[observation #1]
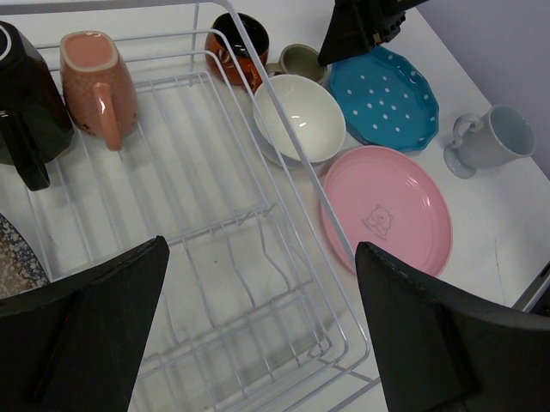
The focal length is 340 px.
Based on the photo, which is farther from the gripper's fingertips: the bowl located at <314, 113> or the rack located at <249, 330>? bowl
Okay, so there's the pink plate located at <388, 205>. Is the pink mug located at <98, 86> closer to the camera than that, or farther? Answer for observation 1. closer
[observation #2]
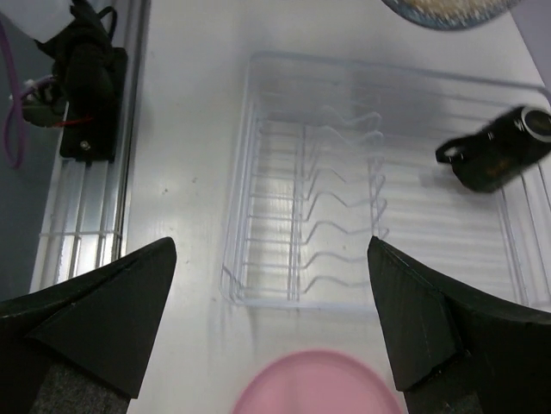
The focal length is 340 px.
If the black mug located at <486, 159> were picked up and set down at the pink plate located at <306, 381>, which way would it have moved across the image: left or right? left
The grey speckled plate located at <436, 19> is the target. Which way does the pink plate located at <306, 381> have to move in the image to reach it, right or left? right
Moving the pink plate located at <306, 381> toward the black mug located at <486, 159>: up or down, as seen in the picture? up
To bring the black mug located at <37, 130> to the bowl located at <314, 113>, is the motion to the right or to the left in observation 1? right
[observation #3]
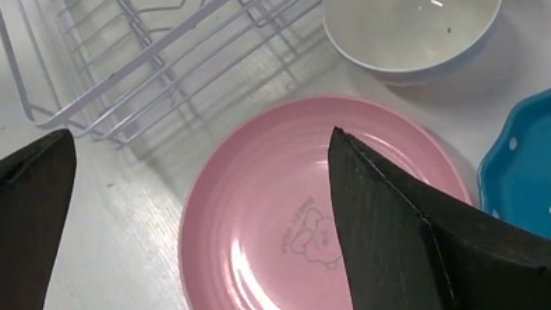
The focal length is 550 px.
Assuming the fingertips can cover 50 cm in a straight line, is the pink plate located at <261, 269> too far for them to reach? No.
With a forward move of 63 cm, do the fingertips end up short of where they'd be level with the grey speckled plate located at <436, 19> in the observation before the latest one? No.
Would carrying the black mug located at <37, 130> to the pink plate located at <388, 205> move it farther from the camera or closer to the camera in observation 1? farther
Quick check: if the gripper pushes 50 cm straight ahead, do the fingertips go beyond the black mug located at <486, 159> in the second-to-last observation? Yes.
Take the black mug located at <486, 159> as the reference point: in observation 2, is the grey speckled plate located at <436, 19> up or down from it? up
